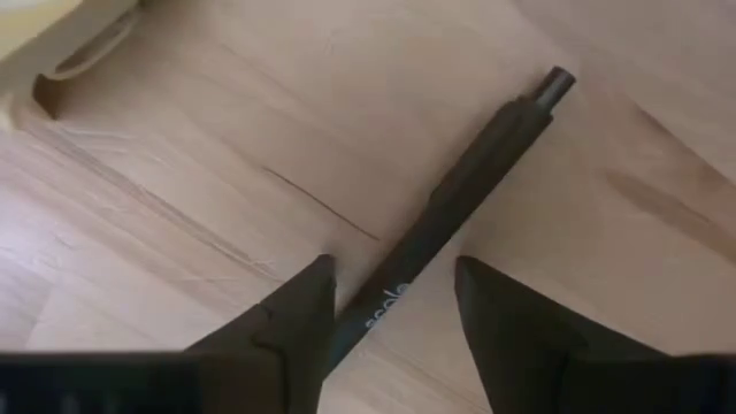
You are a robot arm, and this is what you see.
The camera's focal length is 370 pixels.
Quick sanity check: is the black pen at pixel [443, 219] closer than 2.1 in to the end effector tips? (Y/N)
Y

